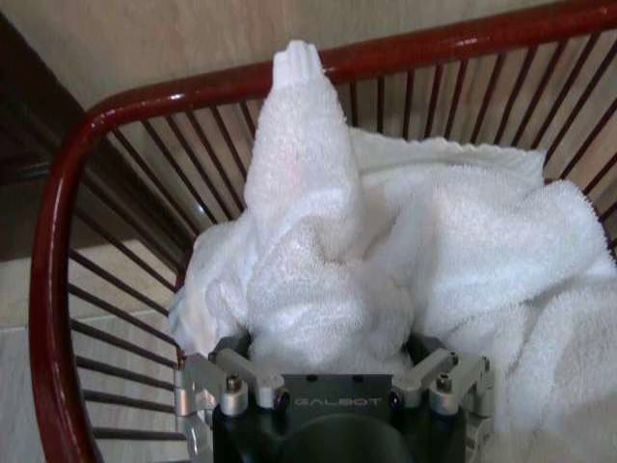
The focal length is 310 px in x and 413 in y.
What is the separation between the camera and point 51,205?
185 millimetres

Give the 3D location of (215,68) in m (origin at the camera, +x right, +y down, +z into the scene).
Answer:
(-0.067, -0.089, 0.219)

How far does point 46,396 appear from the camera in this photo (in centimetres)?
14.9

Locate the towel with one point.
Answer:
[318,251]

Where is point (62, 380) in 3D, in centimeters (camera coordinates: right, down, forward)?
(-12.2, 5.3, 15.2)

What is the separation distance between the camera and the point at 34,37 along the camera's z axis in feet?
0.688

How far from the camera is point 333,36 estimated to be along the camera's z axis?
214 millimetres

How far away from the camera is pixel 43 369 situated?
0.153 meters

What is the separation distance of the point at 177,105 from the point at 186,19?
41 mm

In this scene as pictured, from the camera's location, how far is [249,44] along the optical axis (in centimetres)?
21.3

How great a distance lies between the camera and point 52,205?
0.607 feet

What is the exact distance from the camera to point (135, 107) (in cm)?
21.1
